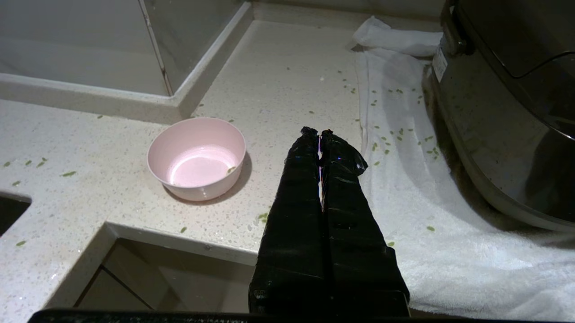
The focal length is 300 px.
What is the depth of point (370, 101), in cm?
51.9
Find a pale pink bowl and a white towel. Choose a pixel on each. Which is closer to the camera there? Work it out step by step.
Pale pink bowl: pixel (196, 153), depth ~ 41.7 cm
White towel: pixel (488, 266), depth ~ 32.9 cm
Depths: 32.9 < 41.7
Answer: white towel
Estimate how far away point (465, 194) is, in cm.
39.3
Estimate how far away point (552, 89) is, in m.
0.248
